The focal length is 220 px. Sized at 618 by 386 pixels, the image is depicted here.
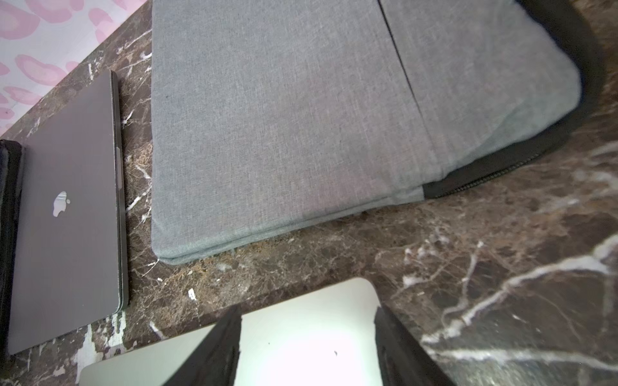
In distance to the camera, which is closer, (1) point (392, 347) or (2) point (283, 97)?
(1) point (392, 347)

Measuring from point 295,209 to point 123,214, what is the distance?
0.744ft

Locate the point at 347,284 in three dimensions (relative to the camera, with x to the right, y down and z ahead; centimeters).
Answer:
(2.8, 5.7, 14.5)

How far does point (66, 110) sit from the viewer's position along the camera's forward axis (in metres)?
0.33

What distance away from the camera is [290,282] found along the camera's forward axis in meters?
0.17

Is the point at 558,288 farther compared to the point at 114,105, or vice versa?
the point at 114,105

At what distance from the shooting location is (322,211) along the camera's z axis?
13.9 centimetres

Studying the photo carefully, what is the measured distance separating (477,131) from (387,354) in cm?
10.8

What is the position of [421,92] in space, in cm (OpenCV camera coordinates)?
(6.8, -5.6, 12.7)

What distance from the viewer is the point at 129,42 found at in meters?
0.32

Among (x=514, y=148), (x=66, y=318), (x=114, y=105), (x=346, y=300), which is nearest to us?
(x=514, y=148)

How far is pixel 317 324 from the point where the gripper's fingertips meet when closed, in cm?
6.2

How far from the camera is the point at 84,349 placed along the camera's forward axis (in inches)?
9.43

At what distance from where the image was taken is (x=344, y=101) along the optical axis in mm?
148

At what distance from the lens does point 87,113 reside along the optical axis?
30.2 centimetres

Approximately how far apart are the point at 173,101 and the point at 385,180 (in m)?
0.20

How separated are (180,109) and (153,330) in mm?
200

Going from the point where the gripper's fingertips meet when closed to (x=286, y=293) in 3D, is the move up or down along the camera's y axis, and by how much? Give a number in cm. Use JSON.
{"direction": "down", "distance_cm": 2.3}

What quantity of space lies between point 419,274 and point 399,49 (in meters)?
0.14

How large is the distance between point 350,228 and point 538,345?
0.12 metres

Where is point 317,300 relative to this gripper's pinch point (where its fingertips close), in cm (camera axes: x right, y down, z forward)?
(0.7, 1.9, 5.5)

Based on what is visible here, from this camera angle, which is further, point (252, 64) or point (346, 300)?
point (252, 64)

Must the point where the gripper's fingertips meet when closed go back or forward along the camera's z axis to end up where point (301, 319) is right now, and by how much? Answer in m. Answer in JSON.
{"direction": "forward", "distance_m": 0.057}

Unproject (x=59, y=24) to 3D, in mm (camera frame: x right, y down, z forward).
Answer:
(-401, -257, 351)

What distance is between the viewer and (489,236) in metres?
0.13

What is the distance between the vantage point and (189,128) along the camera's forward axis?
0.19 metres

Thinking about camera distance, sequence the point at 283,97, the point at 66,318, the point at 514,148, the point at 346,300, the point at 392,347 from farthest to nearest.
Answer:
the point at 66,318
the point at 283,97
the point at 346,300
the point at 514,148
the point at 392,347
